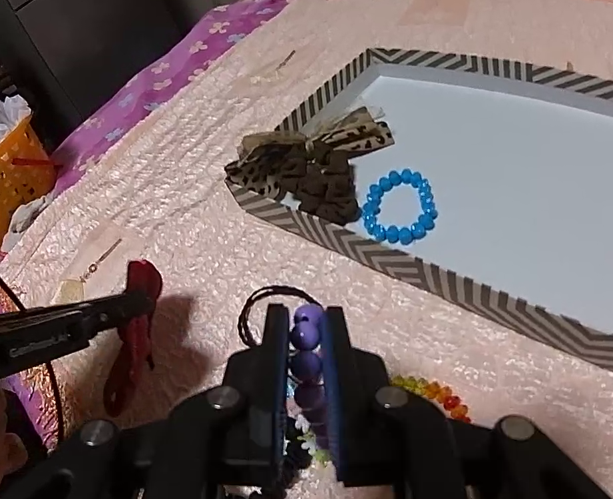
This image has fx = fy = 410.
Query: Need the camera-distance difference: point (x=187, y=16) minus point (x=102, y=346). Use inches. Reply in plain English.
Result: From the camera, point (x=187, y=16) is more distant than point (x=102, y=346) by 51.2 in.
Query: Between point (x=228, y=82) and point (x=492, y=336), which is nearer the lens? Reply in plain English.
Result: For point (x=492, y=336) versus point (x=228, y=82), closer to the camera is point (x=492, y=336).
Query: Distance from point (x=228, y=82) to point (x=102, y=346) (inches)? Reply in plain English.
Result: The 3D distance between point (x=102, y=346) and point (x=228, y=82) comes to 16.6 in.
Query: i need the depth for point (x=297, y=371)
Use inches. Reply in plain English.
Result: The camera sees point (x=297, y=371) at a depth of 4.7 in.
